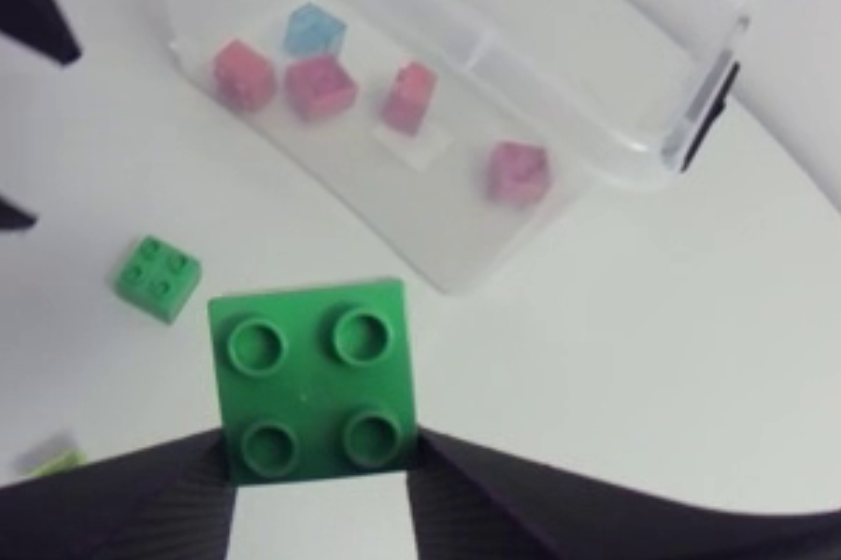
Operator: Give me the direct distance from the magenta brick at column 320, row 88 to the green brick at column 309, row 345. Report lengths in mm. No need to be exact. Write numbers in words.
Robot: Two hundred eight millimetres
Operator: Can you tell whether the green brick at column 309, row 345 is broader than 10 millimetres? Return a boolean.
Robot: True
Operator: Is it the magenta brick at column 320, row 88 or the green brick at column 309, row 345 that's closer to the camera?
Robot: The green brick
